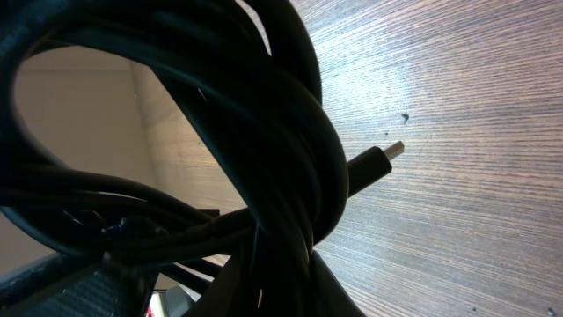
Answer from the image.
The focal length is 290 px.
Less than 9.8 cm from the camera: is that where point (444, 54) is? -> No.
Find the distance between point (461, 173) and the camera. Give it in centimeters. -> About 20.9 cm.
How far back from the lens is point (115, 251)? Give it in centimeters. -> About 10.1 cm.
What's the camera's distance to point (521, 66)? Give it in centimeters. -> About 17.1 cm.
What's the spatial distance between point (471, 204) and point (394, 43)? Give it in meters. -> About 0.136 m.
